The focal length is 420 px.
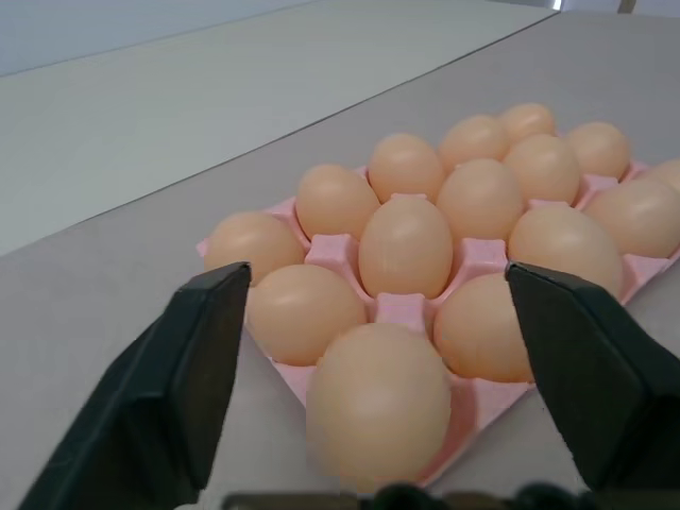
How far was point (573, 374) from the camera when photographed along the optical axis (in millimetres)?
75

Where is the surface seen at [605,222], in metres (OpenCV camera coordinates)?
(0.114, -0.015, 0.177)

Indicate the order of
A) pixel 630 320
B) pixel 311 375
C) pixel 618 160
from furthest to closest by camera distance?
pixel 618 160 → pixel 311 375 → pixel 630 320

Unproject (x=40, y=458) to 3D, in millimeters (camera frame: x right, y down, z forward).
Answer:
(-105, 71, 145)

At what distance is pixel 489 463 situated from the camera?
0.142 meters

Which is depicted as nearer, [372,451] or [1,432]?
[372,451]

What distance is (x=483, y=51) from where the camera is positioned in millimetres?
477

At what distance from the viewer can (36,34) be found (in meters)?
0.486

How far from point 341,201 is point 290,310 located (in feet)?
0.226

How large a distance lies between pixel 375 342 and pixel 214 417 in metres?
0.061

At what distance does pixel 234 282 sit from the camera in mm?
90

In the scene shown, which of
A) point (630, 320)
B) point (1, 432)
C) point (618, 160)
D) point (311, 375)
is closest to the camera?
point (630, 320)

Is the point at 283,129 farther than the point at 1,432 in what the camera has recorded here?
Yes

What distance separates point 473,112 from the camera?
0.352m

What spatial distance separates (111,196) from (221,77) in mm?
233

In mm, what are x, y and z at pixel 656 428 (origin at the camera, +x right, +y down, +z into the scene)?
(47, 25, 61)

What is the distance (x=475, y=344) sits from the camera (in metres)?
0.135

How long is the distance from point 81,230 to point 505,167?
235 mm

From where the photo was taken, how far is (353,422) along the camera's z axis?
0.111 meters

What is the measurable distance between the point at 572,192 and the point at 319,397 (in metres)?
0.163

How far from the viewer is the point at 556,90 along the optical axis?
38.3 cm

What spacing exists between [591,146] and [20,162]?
1.271 feet

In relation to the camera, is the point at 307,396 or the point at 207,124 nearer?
the point at 307,396
